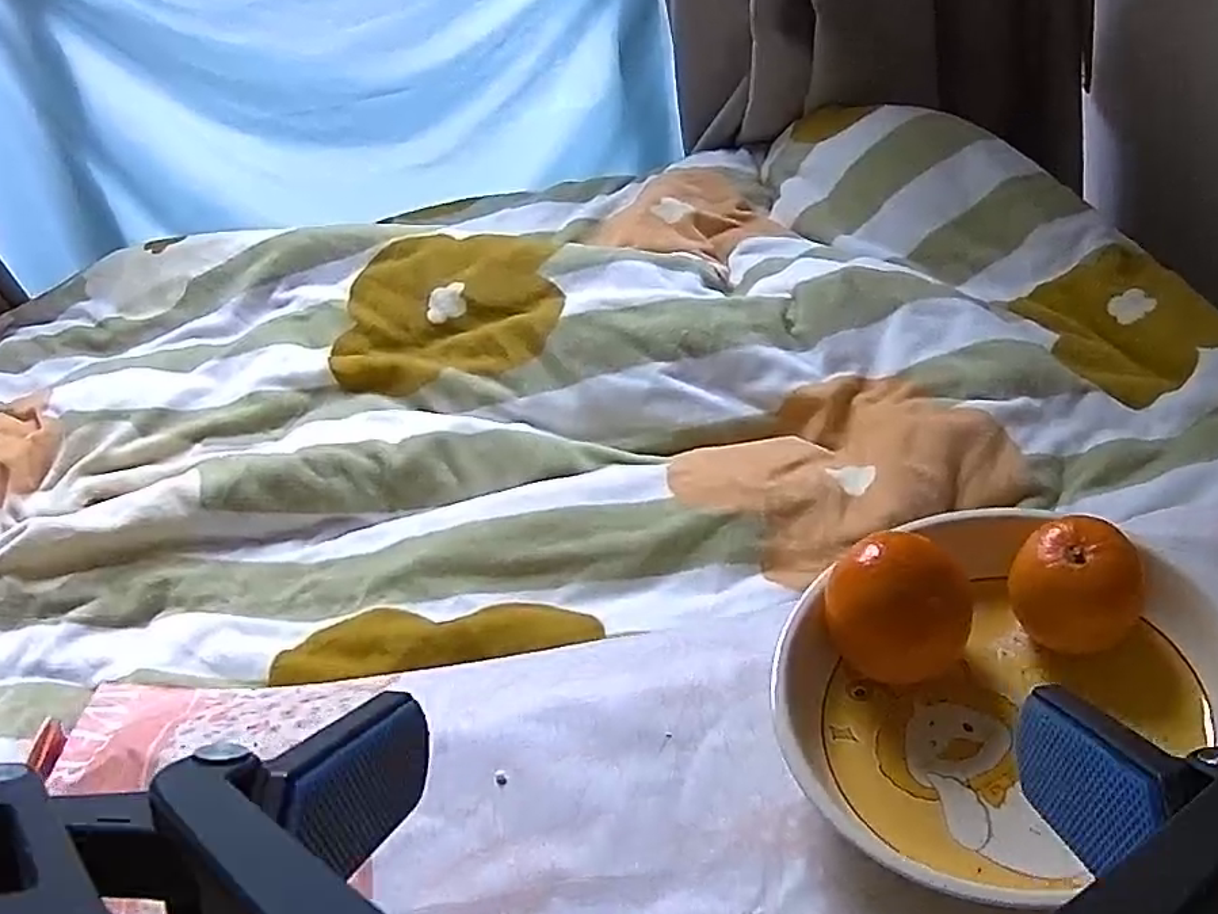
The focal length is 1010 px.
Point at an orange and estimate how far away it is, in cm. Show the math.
Position in the image: (898, 594)
Opposite edges: (844, 554), (954, 664)
Size in the image = sqrt((954 - 844)^2 + (664 - 554)^2) = 156 px
Physical size: about 6.3 cm
Distance from the camera = focal length * physical size / size in the image = 1010 * 6.3 / 156 = 40.8 cm
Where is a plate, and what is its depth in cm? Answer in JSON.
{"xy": [913, 772], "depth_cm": 37.5}
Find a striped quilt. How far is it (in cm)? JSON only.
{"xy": [598, 410], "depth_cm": 89.3}
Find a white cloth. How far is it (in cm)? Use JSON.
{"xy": [613, 821], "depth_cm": 37.5}
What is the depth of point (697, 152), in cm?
140.6
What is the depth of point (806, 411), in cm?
88.4
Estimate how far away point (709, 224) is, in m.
1.189
